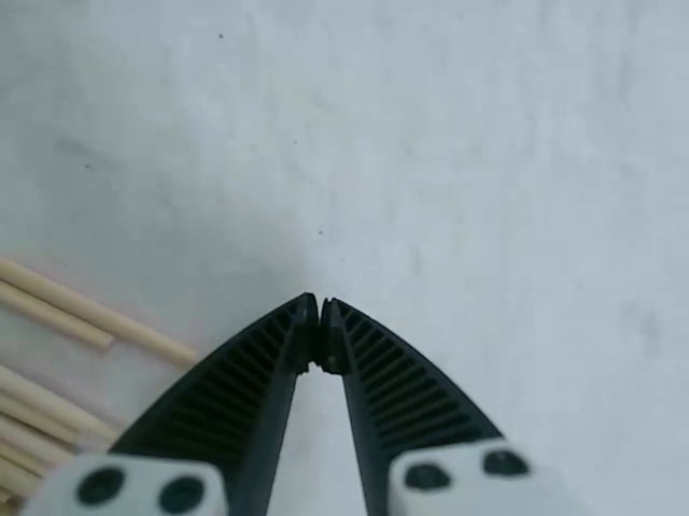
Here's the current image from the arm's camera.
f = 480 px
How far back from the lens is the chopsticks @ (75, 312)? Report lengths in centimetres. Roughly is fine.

14

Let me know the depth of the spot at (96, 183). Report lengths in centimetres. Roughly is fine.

14

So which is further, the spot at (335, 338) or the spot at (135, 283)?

spot at (135, 283)

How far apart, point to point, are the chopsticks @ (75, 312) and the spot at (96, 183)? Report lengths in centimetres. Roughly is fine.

4

